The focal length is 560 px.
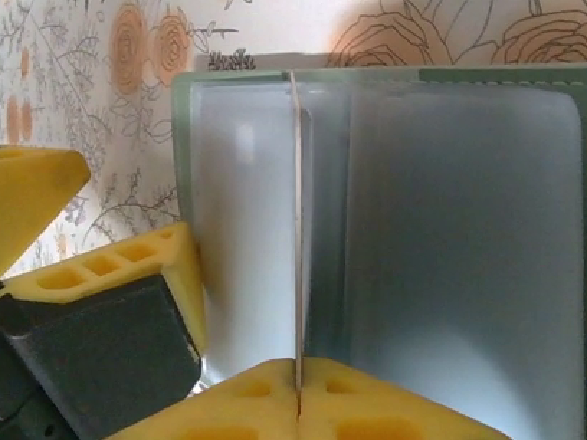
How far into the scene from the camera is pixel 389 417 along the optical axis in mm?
73

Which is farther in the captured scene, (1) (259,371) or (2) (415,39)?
(2) (415,39)

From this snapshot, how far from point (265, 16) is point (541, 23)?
0.275ft

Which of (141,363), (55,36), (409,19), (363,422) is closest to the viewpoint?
(363,422)

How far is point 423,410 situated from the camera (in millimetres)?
75

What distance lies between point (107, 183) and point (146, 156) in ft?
0.15

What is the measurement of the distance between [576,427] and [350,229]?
51 mm

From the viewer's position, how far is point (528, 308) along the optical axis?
0.288 feet

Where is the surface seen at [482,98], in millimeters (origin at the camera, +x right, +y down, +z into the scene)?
(30, -20, 89)

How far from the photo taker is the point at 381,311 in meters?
0.11

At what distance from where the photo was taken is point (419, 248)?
10.2 cm

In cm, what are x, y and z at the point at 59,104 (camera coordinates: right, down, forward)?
(-13.4, -6.6, 31.4)

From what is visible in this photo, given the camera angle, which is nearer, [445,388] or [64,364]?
[445,388]

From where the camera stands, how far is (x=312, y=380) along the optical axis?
0.08 m

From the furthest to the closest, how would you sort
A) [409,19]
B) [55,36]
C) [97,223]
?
[55,36]
[97,223]
[409,19]

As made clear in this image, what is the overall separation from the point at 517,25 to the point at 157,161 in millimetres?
154

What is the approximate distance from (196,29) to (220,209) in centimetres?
7.0

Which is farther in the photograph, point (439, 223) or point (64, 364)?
point (64, 364)

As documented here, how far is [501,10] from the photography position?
0.10m

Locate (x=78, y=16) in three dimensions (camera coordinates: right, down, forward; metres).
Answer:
(-0.111, -0.105, 0.281)

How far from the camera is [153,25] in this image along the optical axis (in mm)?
213

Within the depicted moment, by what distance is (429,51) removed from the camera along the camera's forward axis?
115 millimetres

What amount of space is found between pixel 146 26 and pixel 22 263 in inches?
9.94
